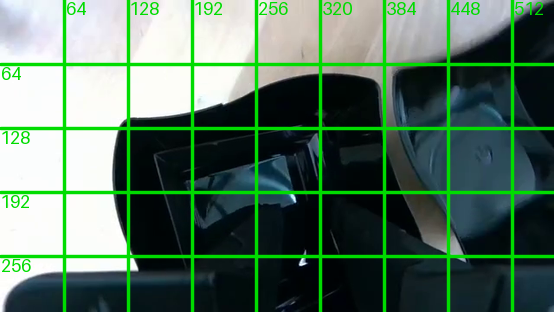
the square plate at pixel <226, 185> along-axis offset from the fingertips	1.3cm.
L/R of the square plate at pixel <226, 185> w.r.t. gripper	Left.
